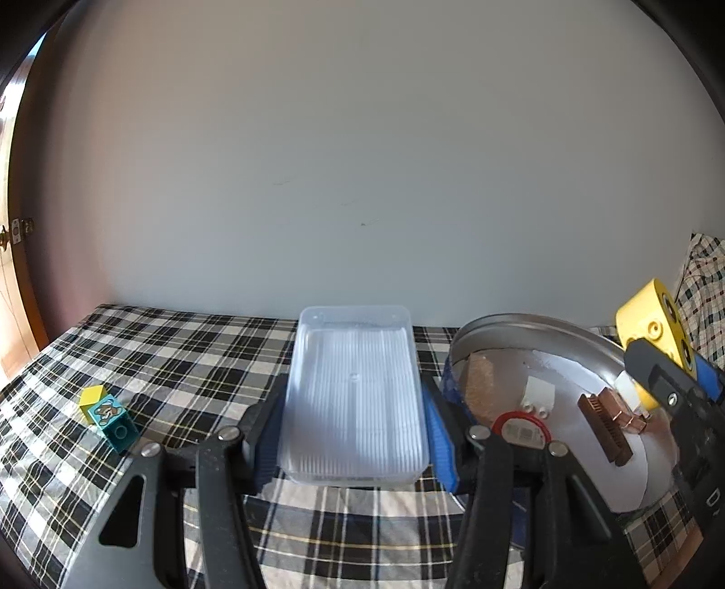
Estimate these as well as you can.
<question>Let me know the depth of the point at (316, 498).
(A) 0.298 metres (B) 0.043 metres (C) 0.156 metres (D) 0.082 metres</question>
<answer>C</answer>
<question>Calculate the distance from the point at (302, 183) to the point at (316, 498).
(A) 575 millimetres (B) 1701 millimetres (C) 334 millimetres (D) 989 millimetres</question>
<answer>C</answer>
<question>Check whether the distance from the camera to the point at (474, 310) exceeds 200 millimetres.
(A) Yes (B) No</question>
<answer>A</answer>
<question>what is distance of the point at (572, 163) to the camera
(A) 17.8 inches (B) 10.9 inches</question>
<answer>B</answer>
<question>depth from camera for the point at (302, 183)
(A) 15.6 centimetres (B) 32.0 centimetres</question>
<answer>B</answer>
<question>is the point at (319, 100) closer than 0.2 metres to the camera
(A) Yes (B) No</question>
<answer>B</answer>
